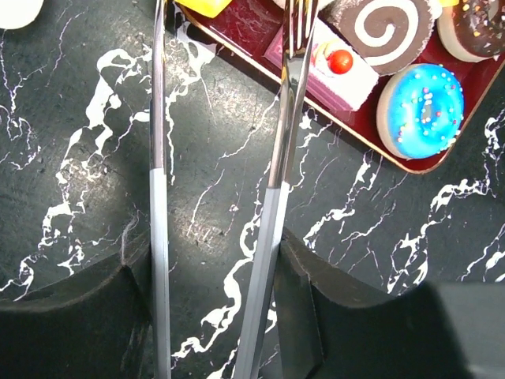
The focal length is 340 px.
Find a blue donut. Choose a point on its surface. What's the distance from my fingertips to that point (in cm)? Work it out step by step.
Where the fingertips would meet: pixel (217, 233), depth ≈ 14.9 cm
Blue donut: pixel (422, 102), depth ≈ 23.4 cm
Forward = object depth - fingertip depth = 23.4 - 14.9 = 8.5 cm
Right of the fingertips ≈ 13.7 cm
Down from the fingertips ≈ -8.0 cm
Distance = √(forward² + right² + down²) = √(8.5² + 13.7² + (-8.0)²) = 18.0 cm
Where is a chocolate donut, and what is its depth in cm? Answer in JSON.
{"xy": [477, 35], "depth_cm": 23.3}
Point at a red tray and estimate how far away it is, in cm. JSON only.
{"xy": [245, 25], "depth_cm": 21.9}
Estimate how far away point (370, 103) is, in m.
0.254
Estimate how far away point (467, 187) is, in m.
0.309
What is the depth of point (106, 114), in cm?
21.4
